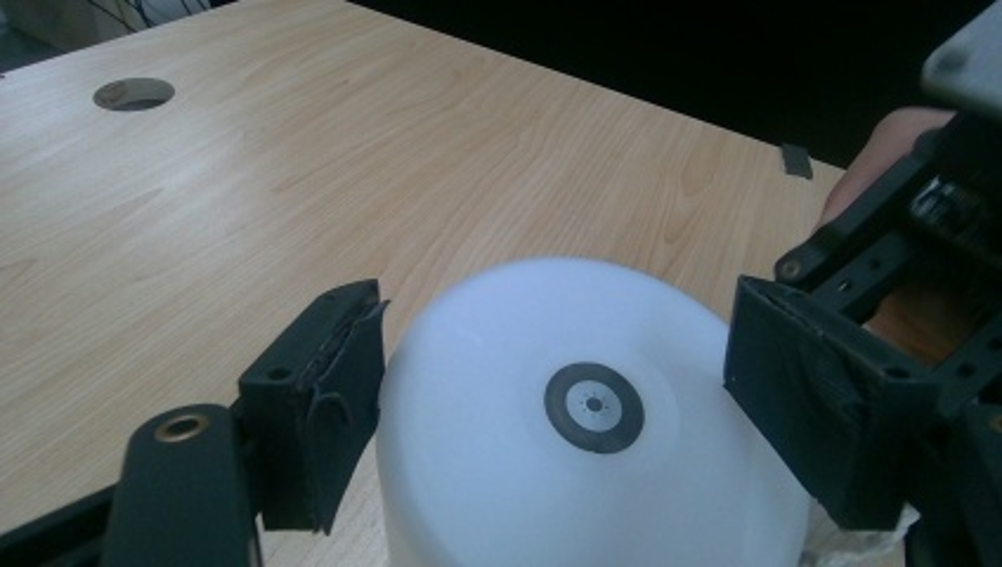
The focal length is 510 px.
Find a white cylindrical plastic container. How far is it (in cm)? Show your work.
Pixel: (573, 450)
Opposite edges: (384, 412), (740, 412)
Span in the image = 740 - 384 = 356 px
Real span ≈ 6.0 cm
Distance from the camera = focal length × real span / span in the image = 510 × 6.0 / 356 = 8.6 cm
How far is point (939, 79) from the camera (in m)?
0.124
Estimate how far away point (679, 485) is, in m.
0.077
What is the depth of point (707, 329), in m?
0.099
